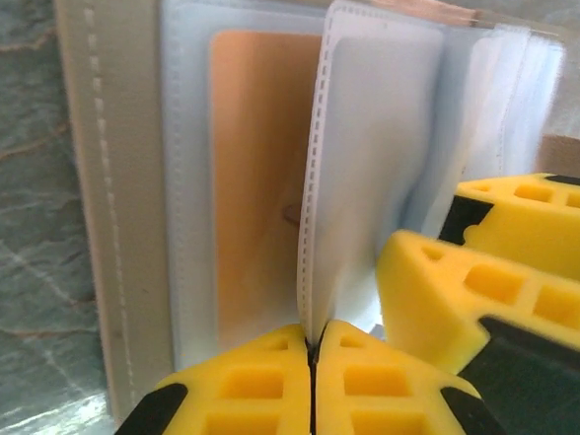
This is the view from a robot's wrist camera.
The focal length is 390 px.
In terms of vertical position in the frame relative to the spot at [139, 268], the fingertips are further down.
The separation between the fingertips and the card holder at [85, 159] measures 63 millimetres.
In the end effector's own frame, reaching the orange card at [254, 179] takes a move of 12 millimetres left, 40 millimetres up and 8 millimetres forward.
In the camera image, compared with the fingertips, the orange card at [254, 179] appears higher.
